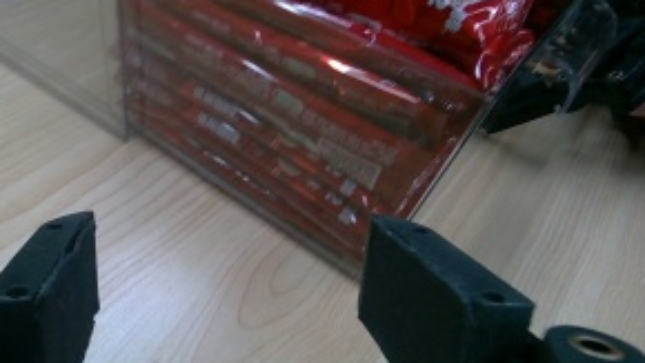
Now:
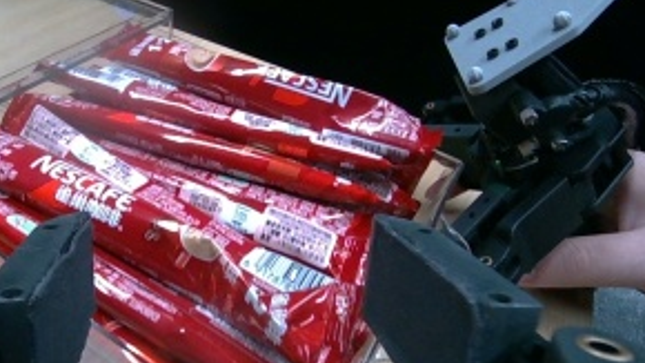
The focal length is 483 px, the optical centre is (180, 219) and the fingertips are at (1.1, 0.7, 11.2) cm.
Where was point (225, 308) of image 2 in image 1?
[407, 21]
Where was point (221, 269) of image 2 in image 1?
out of view
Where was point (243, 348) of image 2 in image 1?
[420, 48]
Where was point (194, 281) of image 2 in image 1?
[378, 5]
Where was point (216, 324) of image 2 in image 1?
[396, 40]
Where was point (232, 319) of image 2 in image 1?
[412, 28]
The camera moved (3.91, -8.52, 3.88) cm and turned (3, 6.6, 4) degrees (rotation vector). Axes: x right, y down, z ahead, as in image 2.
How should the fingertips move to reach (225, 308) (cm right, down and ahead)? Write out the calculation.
Same point in image 1: (407, 21)
Lens distortion: small
With the camera's turn undone = (407, 21) rotated by (-3, -6.6, -4) degrees = (326, 45)
Disparity in y = 45 − 308 = -263 px
Pixels from centre = 45 − 219 = -174 px
Depth = (focal length × move down − pixels from centre × move ahead) / disparity = (483 × (-8.52) − (-174) × 3.88) / (-263) = (-4115.16 − (-675.12)) / (-263) = -3440.04 / (-263) = 13.1 cm
Right of the camera = (x − centre x) × depth / focal length = (225 − 180) × 13.1 / 483 = 1.2 cm
Down from the camera = (y − centre y) × depth / focal length = (308 − 219) × 13.1 / 483 = 2.4 cm
Offset = (right, down, depth) − fingertips = (1.2, 2.4, 13.1) − (1.1, 0.7, 11.2) = (0.1, 1.7, 1.9) cm
Between the fingers? no
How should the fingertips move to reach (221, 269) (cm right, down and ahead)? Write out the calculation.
Same point in image 1: out of view, so can't triangulate
Depth by eye ≈ 12.9 cm
Right of the camera = (x − centre x) × depth / focal length = (221 − 180) × 12.9 / 483 = 1.1 cm
Down from the camera = (y − centre y) × depth / focal length = (269 − 219) × 12.9 / 483 = 1.3 cm
Offset = (right, down, depth) − fingertips = (1.1, 1.3, 12.9) − (1.1, 0.7, 11.2) = (0.0, 0.6, 1.7) cm
Between the fingers? maybe
